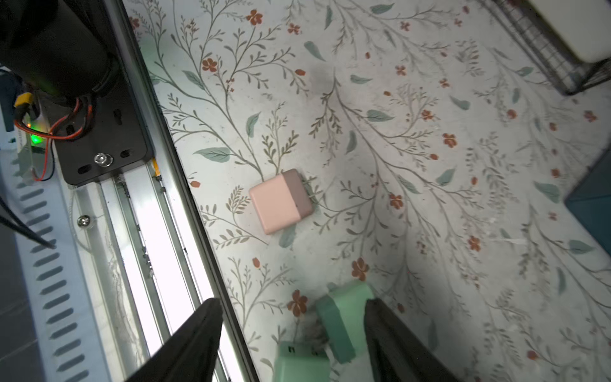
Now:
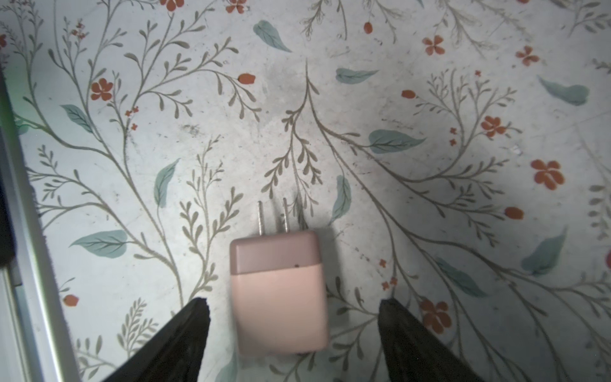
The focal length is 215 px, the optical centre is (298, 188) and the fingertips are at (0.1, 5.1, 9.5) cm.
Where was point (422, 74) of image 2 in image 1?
[394, 84]
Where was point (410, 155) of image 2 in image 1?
[387, 124]
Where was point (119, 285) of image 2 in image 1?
[226, 177]
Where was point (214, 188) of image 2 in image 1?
[282, 129]
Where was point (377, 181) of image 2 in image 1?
[370, 135]
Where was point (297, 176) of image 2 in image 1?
[328, 128]
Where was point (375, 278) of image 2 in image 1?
[368, 182]
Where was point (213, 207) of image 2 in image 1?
[281, 140]
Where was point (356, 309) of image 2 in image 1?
[358, 196]
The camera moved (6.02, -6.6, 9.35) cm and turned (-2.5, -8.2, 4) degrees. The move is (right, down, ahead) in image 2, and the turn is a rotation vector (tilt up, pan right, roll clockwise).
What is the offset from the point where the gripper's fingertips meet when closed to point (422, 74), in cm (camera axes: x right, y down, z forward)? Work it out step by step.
Match in image 1: (394, 84)
Lens distortion: small, but non-square pixels can throw off triangulation
Depth by eye ≈ 13.3 cm
Right of the camera ≈ 7.7 cm
Down from the camera ≈ -6.6 cm
Offset = (right, down, depth) − fingertips = (7.7, -6.6, 13.3) − (0.1, 5.1, 9.5) = (7.6, -11.7, 3.8) cm
Would closing now pinch that exact spot? no
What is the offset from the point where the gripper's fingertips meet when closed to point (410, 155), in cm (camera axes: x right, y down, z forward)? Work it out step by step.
Match in image 1: (387, 124)
Lens distortion: small, but non-square pixels can throw off triangulation
Depth by eye ≈ 12.5 cm
Right of the camera = (x − centre x) × depth / focal length = (410 − 298) × 12.5 / 215 = 6.5 cm
Down from the camera = (y − centre y) × depth / focal length = (155 − 188) × 12.5 / 215 = -1.9 cm
Offset = (right, down, depth) − fingertips = (6.5, -1.9, 12.5) − (0.1, 5.1, 9.5) = (6.4, -7.0, 3.0) cm
Would closing now pinch that exact spot? no
